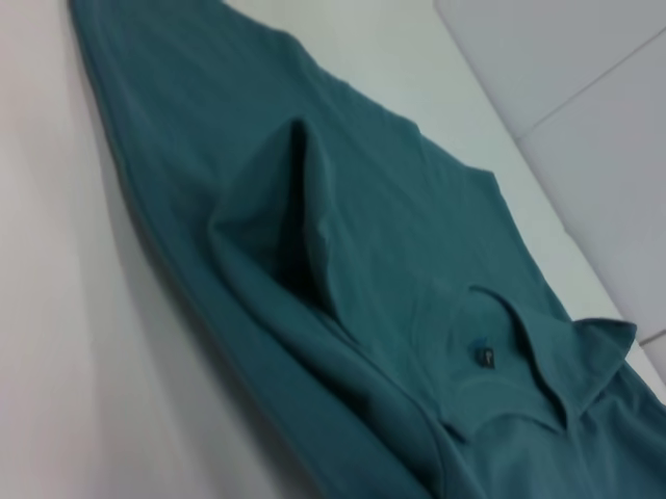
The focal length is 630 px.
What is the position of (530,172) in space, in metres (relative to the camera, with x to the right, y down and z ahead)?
(0.335, -0.135, 1.049)

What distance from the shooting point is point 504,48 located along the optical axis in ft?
3.77

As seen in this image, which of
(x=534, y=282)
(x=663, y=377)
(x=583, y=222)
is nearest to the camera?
(x=534, y=282)

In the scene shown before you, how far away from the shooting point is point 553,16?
3.589 ft

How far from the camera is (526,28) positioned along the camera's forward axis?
44.30 inches

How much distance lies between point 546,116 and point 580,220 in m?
0.19

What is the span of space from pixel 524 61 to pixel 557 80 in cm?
7.5

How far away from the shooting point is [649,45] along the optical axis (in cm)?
98.1

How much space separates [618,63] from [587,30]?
0.280ft

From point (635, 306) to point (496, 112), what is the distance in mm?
413

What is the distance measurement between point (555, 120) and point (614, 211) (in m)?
0.19

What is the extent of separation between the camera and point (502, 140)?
3.331 ft

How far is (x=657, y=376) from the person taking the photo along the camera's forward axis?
854mm

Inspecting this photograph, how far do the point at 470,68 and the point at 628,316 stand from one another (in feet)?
1.75

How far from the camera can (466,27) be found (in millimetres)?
1206

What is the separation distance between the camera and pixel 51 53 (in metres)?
0.29

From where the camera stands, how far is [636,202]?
95.1cm

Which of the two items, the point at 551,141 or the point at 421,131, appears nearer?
the point at 421,131

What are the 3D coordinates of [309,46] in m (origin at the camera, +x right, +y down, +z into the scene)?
(-0.014, -0.180, 0.550)

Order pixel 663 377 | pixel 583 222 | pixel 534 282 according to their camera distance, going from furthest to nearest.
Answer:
pixel 583 222
pixel 663 377
pixel 534 282

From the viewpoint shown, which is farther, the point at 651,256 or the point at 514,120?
the point at 514,120

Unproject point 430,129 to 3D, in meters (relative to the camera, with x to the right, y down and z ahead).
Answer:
(0.115, -0.138, 0.703)
